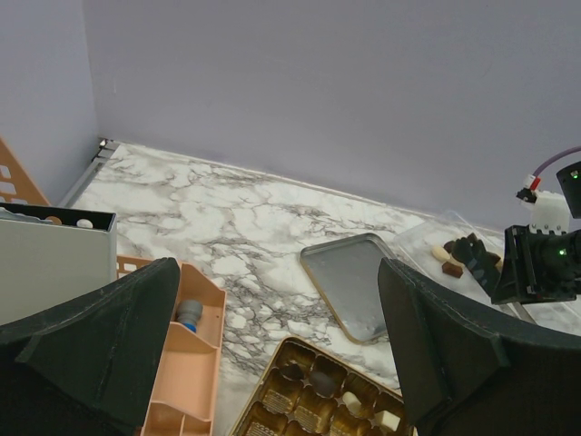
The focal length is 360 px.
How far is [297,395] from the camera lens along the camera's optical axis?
421mm

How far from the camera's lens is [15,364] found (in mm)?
61

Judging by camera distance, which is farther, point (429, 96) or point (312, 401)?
point (429, 96)

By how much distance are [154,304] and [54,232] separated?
0.091 metres

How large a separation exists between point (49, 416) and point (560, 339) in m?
0.100

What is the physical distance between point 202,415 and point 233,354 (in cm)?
9.6

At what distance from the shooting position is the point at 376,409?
42.0 centimetres

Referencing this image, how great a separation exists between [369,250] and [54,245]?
1.848 ft

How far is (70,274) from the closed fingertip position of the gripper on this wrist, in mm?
117

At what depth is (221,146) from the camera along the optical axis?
2.379 ft

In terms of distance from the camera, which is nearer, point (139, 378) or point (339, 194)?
point (139, 378)

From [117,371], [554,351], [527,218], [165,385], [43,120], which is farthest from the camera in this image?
[527,218]

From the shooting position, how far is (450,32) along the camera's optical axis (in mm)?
559

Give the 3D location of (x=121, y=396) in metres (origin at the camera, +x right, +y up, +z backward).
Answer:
(-0.048, -0.048, -0.098)

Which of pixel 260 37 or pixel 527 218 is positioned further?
pixel 527 218

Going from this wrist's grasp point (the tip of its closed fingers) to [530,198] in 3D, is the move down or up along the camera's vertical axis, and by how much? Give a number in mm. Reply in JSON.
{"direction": "up", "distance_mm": 53}

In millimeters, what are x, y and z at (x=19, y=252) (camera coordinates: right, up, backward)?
(-138, -15, -178)

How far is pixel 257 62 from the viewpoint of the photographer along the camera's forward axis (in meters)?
0.607

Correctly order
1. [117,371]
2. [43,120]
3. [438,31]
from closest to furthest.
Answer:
[117,371], [43,120], [438,31]

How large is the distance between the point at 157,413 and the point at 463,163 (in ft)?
2.254

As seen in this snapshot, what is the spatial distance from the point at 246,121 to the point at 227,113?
0.125 feet

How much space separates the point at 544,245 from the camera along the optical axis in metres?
0.457

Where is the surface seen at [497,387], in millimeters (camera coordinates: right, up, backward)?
(37, -30, -64)

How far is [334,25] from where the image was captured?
0.562m

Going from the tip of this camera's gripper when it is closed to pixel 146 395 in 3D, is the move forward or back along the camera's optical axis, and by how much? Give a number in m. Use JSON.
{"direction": "back", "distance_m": 0.033}

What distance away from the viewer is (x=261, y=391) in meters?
0.404

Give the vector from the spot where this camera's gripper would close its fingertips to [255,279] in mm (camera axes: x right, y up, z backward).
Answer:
(-53, -70, -410)
